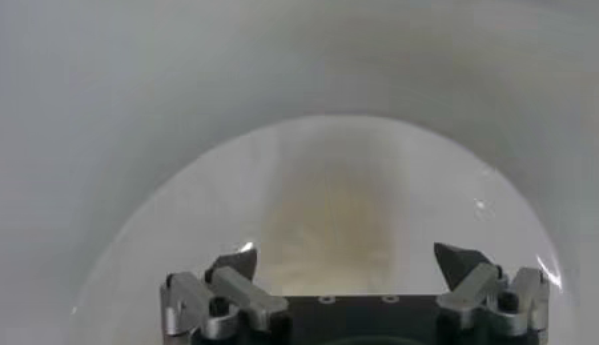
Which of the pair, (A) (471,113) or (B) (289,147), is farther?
(A) (471,113)

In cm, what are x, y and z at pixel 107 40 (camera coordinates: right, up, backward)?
(-10.9, 7.5, -25.3)

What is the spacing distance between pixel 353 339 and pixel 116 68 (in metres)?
0.200

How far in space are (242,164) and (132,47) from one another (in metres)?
0.094

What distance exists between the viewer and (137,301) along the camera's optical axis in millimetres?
249

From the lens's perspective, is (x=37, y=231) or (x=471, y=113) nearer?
(x=37, y=231)

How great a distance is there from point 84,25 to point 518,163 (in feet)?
0.944

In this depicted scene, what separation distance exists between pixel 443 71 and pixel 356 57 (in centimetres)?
6.2

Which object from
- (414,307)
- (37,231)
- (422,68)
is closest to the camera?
(414,307)

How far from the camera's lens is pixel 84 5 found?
0.251m

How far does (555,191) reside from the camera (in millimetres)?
300

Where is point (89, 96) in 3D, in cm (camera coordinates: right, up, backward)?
(-11.7, 4.3, -25.2)

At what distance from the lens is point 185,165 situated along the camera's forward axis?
260 millimetres

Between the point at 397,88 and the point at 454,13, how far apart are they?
68mm

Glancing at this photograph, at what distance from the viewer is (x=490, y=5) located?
29.2cm

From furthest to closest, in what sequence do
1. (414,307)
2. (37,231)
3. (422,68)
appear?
(422,68)
(37,231)
(414,307)

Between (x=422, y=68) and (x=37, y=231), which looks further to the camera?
(x=422, y=68)

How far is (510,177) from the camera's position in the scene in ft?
0.966

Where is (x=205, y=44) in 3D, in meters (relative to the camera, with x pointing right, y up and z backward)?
(-0.055, 0.076, -0.262)

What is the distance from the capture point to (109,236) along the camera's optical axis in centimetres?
25.4

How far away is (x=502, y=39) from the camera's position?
0.963ft

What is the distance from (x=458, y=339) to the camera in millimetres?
147

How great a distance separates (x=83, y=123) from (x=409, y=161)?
18.9 cm
